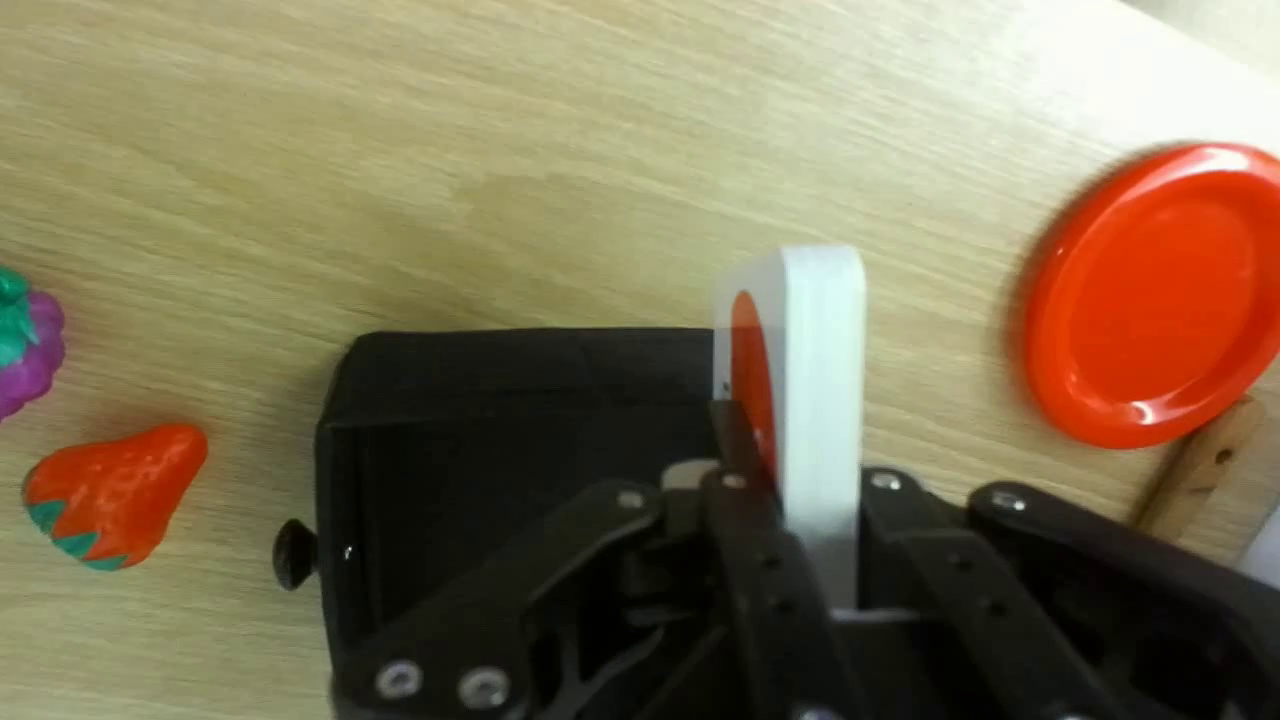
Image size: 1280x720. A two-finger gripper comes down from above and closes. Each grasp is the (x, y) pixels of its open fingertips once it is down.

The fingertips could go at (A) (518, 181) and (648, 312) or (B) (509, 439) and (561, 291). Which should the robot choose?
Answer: B

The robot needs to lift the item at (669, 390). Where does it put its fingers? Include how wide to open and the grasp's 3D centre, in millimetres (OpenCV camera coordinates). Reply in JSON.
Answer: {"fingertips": [[364, 307], [495, 433]], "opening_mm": 59, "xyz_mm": [-66, 3, 235]}

